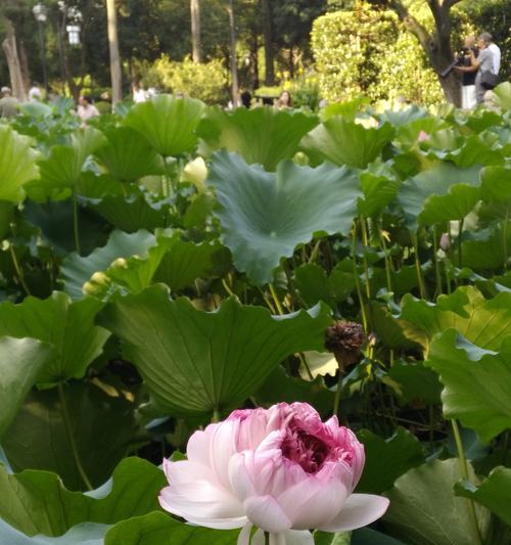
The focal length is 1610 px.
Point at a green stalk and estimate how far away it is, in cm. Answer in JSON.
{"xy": [73, 439], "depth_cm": 291.7}
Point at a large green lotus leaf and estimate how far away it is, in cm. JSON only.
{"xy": [207, 347], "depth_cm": 261.6}
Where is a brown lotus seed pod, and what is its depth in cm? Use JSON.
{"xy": [344, 342], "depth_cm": 275.2}
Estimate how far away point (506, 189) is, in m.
3.23
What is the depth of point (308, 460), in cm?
182.5
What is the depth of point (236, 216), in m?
3.18
